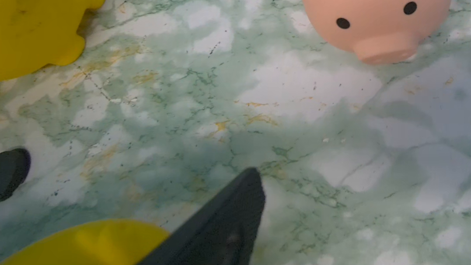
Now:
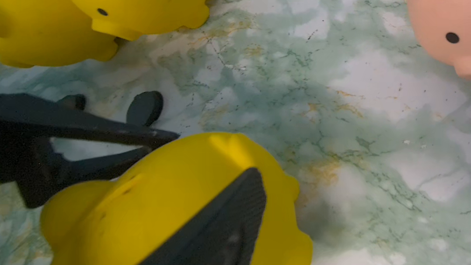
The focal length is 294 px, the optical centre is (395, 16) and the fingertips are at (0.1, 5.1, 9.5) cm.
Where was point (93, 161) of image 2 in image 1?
out of view
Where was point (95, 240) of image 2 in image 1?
out of view
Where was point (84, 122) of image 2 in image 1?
out of view
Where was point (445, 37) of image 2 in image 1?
[336, 23]
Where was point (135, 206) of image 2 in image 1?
out of view
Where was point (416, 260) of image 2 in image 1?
[344, 257]
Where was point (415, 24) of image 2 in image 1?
[310, 16]
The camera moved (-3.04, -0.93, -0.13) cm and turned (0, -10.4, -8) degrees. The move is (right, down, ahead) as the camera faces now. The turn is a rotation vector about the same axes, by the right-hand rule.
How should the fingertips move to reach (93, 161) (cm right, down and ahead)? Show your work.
Match in image 1: out of view, so can't triangulate
Depth: about 18.2 cm
Right of the camera: about -18.8 cm
Down from the camera: about 8.4 cm
From the fingertips = (right, down, depth) - fingertips = (-18.8, 8.4, 18.2) - (0.1, 5.1, 9.5) = (-18.9, 3.3, 8.7) cm
Would the fingertips close on that exact spot? no
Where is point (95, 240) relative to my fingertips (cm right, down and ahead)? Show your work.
Match in image 1: out of view, so can't triangulate
Depth: about 13.0 cm
Right of the camera: about -13.3 cm
Down from the camera: about 9.2 cm
From the fingertips = (right, down, depth) - fingertips = (-13.3, 9.2, 13.0) - (0.1, 5.1, 9.5) = (-13.4, 4.1, 3.5) cm
Would the fingertips close on that exact spot? no
